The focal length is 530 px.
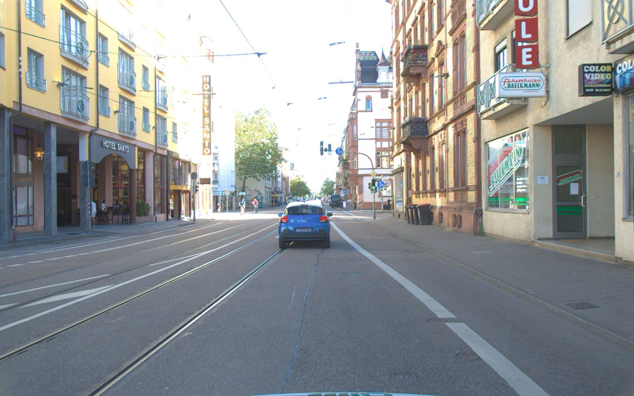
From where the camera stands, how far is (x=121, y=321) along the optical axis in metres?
7.11

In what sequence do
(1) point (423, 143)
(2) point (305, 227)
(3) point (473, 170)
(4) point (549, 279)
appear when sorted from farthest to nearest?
(1) point (423, 143) → (3) point (473, 170) → (2) point (305, 227) → (4) point (549, 279)

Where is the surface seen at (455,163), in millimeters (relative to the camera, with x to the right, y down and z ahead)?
(5753, -1286, 22978)

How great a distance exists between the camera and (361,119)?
250 ft

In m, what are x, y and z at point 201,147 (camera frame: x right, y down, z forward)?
(-11.90, -4.50, 52.48)

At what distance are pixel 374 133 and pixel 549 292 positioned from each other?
2698 inches

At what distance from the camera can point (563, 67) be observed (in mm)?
12858

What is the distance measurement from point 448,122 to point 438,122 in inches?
134

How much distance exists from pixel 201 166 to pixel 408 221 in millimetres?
27421

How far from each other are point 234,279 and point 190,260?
3.90 meters

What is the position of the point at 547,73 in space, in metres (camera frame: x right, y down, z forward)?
(5.84, -3.00, 13.79)

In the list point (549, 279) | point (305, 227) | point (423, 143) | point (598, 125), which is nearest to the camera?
point (549, 279)

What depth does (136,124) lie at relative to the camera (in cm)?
3416

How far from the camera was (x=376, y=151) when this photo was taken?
76.2m

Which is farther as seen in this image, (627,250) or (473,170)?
(473,170)

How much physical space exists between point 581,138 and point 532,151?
137cm

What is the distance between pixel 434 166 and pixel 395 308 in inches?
861

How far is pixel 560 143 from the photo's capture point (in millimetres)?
14816

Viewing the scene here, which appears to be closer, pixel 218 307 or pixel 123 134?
pixel 218 307

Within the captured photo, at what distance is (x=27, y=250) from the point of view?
1969cm

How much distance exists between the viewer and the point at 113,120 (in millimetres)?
30769

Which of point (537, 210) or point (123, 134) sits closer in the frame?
point (537, 210)

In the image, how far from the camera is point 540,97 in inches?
564
